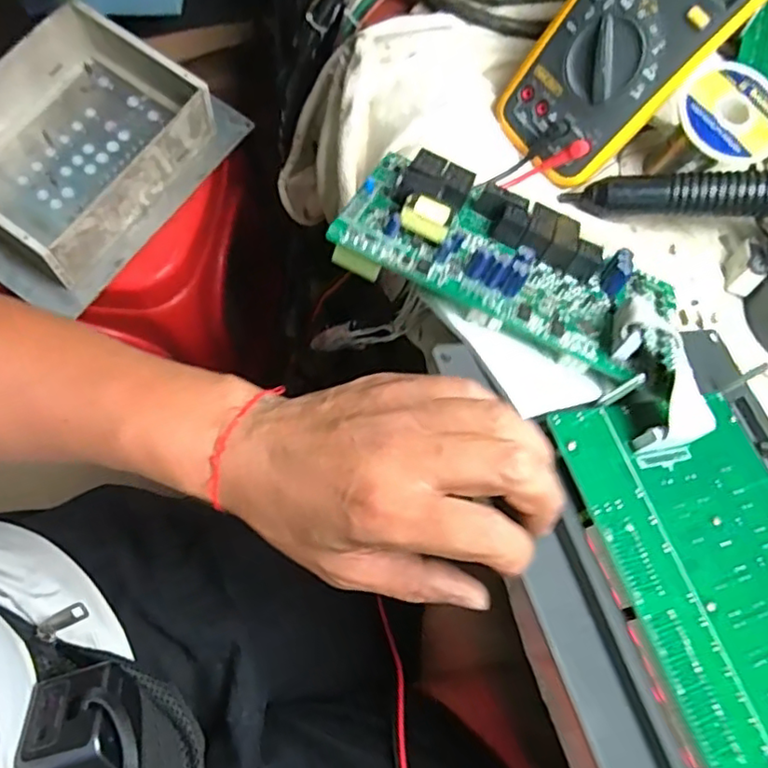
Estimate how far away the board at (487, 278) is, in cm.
33.2
